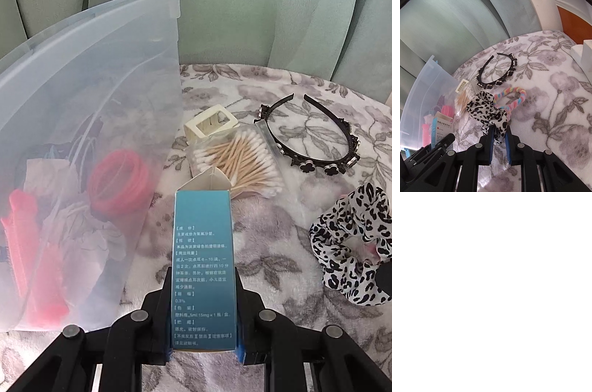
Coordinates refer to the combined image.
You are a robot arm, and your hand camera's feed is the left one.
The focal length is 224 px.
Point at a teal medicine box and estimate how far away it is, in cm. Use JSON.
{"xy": [203, 268], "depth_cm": 8.6}
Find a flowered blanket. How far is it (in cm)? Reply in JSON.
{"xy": [273, 257], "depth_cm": 17.0}
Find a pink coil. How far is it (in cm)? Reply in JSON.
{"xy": [120, 181], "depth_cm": 14.2}
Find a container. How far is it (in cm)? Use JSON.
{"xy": [62, 86], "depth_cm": 5.7}
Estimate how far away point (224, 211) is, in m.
0.10
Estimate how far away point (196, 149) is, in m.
0.19
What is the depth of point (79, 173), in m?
0.09
